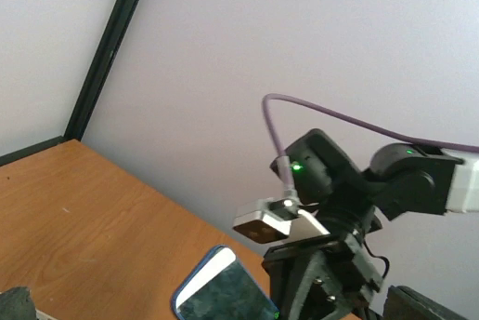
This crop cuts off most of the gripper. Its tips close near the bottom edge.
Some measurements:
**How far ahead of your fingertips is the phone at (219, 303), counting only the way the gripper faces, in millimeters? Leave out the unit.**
133

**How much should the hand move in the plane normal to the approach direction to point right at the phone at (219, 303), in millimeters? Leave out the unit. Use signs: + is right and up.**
(9, -126)

